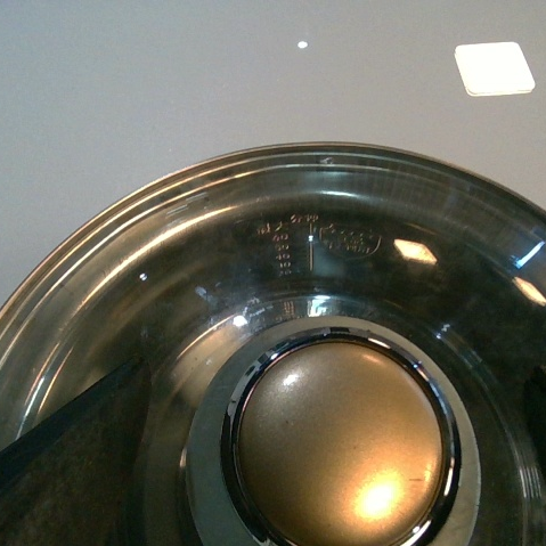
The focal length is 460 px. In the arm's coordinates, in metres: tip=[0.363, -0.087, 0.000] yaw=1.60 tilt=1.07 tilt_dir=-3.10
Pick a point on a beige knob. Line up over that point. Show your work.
Beige knob: at (341, 450)
Spot straight below the gripper: (334, 375)
Error right in the picture ≈ 0.001 m
Error up in the picture ≈ -0.017 m
Picture right, in the arm's axes = (cos(yaw), sin(yaw)) = (cos(1.60), sin(1.60)) = (-0.029, 1.000)
Picture up, in the arm's axes = (-sin(yaw), cos(yaw)) = (-1.000, -0.029)
Move = error right × picture right + error up × picture up = 0.001 × (-0.029, 1.000) + (-0.017) × (-1.000, -0.029) = (0.017, 0.001) m
Target = tip + move = (0.363, -0.087) + (0.017, 0.001) = (0.380, -0.086) m
Length of the move = √(0.017² + 0.001²) = 0.017 m
Lined up before moving (within 0.02 m)? 0.017 < 0.02, so yes
